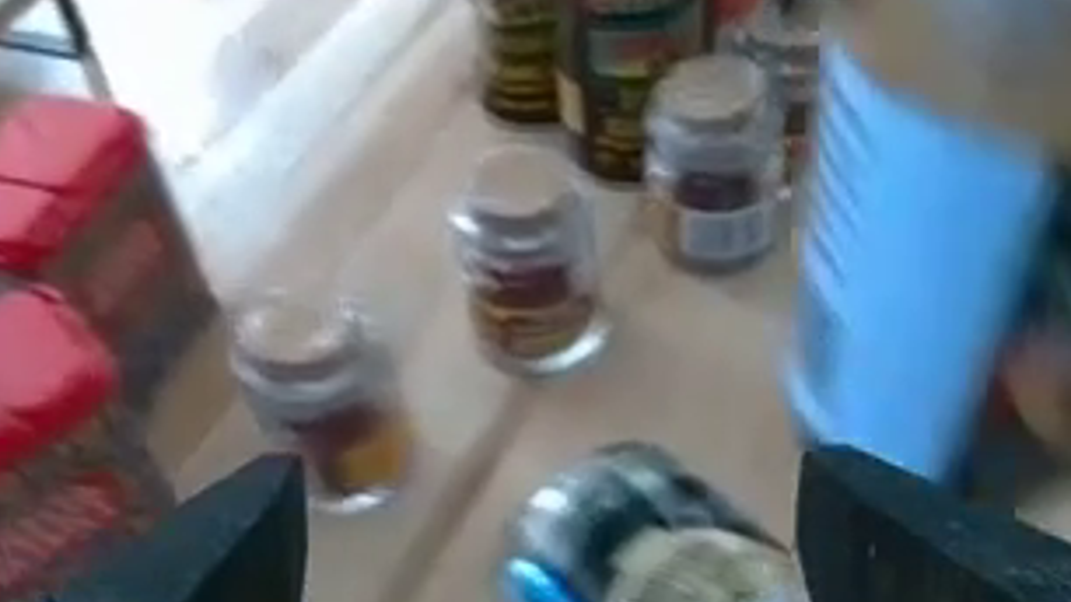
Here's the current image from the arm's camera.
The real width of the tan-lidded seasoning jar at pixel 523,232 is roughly 3.7 cm.
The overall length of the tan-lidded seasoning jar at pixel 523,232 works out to 6.8 cm.
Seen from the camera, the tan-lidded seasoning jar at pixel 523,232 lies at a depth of 31.1 cm.
